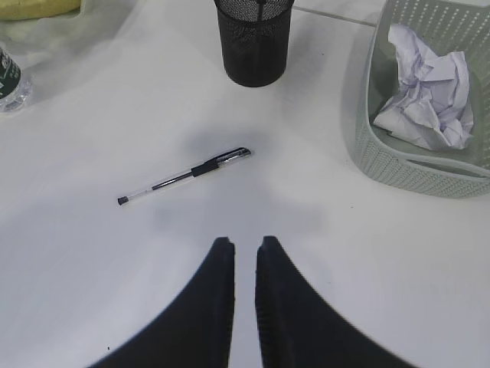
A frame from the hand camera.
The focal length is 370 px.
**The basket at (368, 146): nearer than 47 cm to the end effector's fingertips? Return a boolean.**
True

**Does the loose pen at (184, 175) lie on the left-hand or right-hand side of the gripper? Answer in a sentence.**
The lateral correction needed for the loose pen at (184, 175) is to the left.

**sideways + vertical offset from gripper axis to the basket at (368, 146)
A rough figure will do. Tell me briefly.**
Shift 12 cm right and 5 cm down.

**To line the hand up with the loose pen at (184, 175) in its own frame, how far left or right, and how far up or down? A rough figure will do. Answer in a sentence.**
It's 6 cm left and 10 cm down in the gripper's frame.

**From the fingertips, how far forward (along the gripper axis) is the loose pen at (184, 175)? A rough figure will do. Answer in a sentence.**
Ignoring sideways offset, the loose pen at (184, 175) is ahead of the fingertips along the approach axis by 27 cm.

